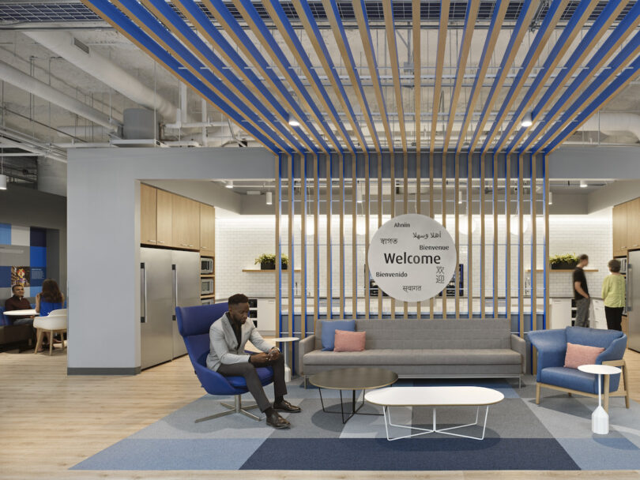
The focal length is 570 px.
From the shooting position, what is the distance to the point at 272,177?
7508 mm

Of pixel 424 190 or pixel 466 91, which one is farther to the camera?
pixel 424 190

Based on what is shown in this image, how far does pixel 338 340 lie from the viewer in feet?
22.5

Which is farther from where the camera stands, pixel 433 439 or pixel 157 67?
pixel 157 67

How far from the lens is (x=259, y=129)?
5914mm

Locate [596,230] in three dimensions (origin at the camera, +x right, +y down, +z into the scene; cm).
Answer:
(582, -21, 1205)

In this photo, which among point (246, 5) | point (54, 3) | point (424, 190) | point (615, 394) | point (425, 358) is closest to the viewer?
point (246, 5)

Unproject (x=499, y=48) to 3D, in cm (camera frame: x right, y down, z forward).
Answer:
(213, -227, 679)

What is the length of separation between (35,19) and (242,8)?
2.55 metres

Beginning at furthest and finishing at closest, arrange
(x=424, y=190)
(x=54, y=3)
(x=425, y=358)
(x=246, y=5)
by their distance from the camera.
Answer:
(x=424, y=190) > (x=425, y=358) > (x=54, y=3) > (x=246, y=5)

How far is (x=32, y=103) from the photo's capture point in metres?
8.64

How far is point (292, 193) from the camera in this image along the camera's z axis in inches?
293

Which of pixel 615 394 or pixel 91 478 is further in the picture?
pixel 615 394

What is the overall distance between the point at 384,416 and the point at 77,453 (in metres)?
2.55

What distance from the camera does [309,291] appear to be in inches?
448

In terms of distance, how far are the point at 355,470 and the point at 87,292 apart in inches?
194

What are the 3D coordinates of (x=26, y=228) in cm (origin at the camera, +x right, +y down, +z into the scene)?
(-560, -22, 1091)

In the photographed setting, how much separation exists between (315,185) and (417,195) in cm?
132

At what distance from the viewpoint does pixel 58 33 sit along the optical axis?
19.0 ft

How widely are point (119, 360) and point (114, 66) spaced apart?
12.1ft

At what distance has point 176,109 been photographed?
27.4 ft

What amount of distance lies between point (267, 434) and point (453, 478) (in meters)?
1.67

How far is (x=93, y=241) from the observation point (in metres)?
7.54
